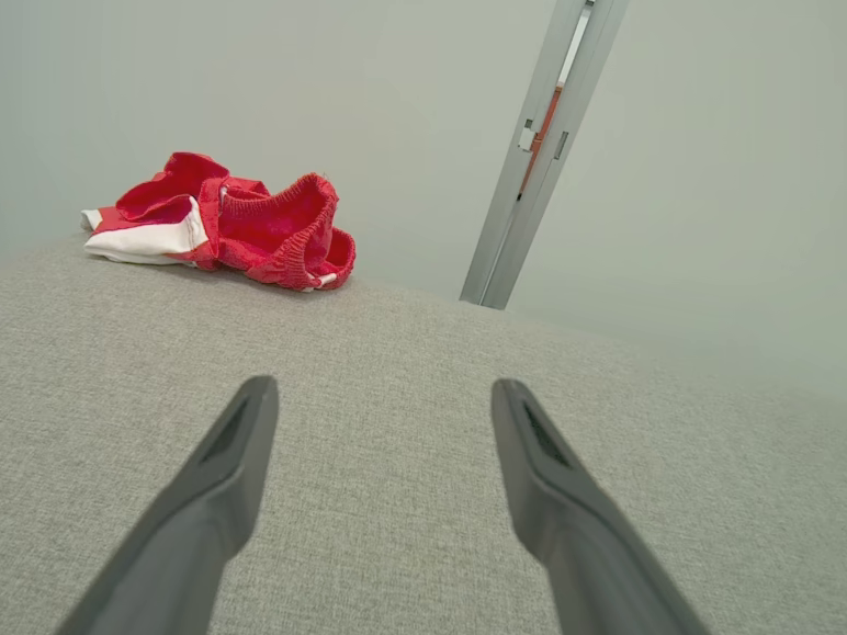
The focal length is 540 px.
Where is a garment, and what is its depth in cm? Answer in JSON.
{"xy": [199, 217], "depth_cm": 39.4}
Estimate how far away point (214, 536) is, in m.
0.08
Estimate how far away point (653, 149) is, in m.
0.68
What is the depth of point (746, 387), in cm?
45.9
